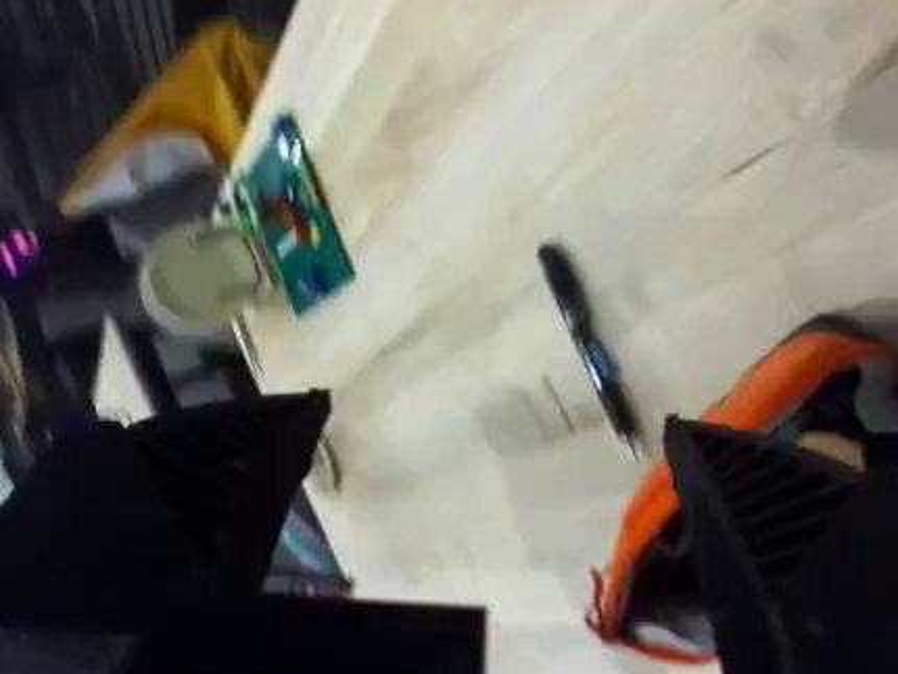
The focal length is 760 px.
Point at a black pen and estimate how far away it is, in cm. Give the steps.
Pixel: (566, 291)
Edge pixels: (546, 245), (640, 457)
Apparent span = sqrt((640 - 546)^2 + (457 - 245)^2) = 232 px
Actual span ≈ 14.9 cm
Distance from the camera = focal length * actual span / apparent span = 760 * 14.9 / 232 = 48.8 cm
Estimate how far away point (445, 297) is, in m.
0.588
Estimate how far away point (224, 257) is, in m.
0.853
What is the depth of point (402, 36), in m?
0.503
